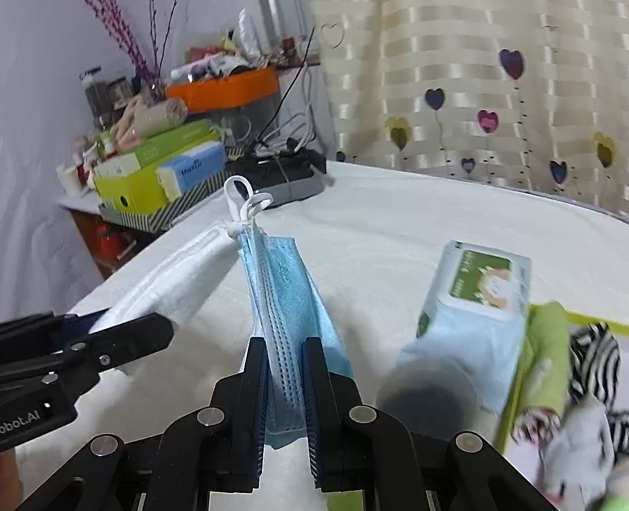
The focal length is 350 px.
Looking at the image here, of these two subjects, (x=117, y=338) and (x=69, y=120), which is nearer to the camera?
(x=117, y=338)

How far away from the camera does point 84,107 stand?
0.920m

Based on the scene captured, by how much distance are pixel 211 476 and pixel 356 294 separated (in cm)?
31.4

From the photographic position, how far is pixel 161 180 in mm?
622

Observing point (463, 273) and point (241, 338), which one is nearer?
point (463, 273)

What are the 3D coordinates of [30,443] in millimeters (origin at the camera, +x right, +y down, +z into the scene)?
(-288, 196, 225)

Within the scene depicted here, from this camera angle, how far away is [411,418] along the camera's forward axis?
191 millimetres

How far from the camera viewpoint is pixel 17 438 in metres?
0.071

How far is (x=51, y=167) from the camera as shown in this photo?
0.889 meters

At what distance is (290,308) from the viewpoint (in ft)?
0.409

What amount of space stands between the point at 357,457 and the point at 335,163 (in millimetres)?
648

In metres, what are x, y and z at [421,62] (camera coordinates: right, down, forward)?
(0.220, -0.380, 0.589)

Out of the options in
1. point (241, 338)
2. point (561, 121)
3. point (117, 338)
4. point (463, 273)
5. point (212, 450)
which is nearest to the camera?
point (212, 450)

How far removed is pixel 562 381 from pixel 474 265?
0.420ft

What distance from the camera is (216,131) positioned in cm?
74.3

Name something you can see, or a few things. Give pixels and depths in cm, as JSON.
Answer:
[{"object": "towel", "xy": [169, 277], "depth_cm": 15.4}]

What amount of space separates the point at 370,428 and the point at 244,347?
0.890 ft

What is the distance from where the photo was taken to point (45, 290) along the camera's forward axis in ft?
3.155
